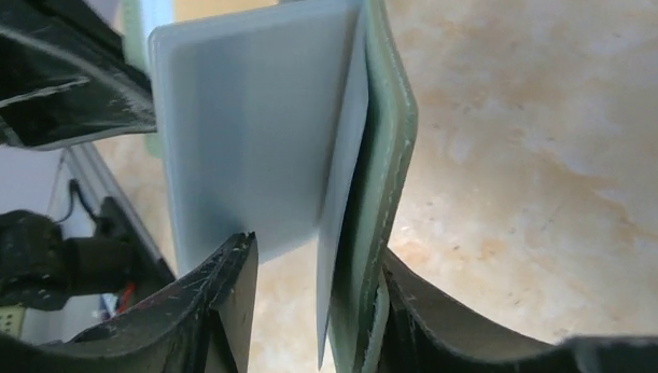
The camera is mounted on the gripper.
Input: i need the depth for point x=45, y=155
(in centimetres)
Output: Around 70.9 cm.
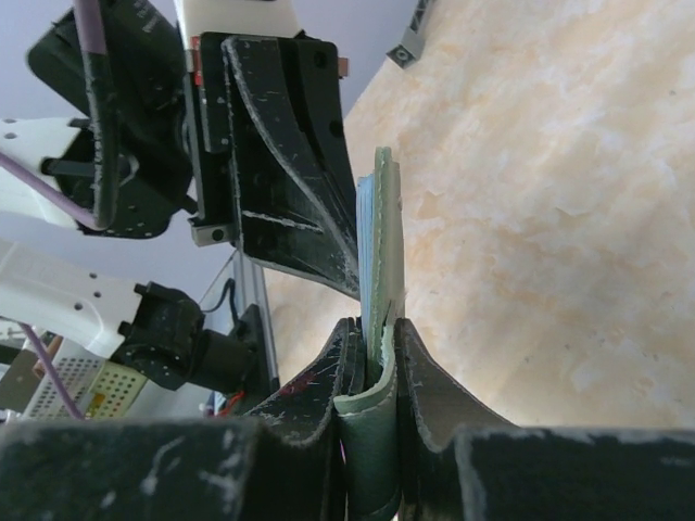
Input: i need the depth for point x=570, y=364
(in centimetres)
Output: Around 24.1 cm.
